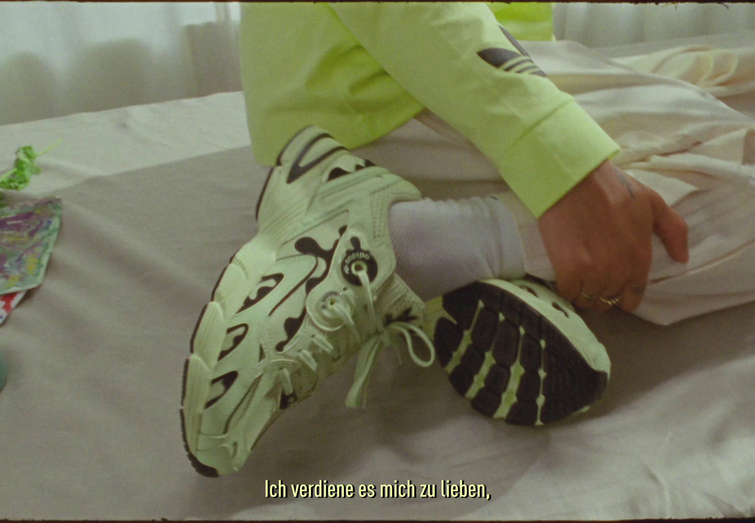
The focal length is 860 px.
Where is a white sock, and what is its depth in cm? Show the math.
Pixel: (455, 243)
Endpoints: (394, 243), (521, 242)
Size in the image = sqrt((521 - 394)^2 + (243 - 242)^2) = 127 px
Physical size ≈ 9.9 cm
Depth = focal length * physical size / size in the image = 860 * 9.9 / 127 = 67.0 cm
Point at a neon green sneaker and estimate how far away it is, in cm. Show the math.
Pixel: (299, 300)
Endpoints: (205, 472), (372, 164)
Size in the image = sqrt((372 - 205)^2 + (472 - 164)^2) = 350 px
Physical size ≈ 26.2 cm
Depth = focal length * physical size / size in the image = 860 * 26.2 / 350 = 64.4 cm
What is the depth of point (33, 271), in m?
0.80
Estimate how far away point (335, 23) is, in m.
0.70
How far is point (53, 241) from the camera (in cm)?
83.8
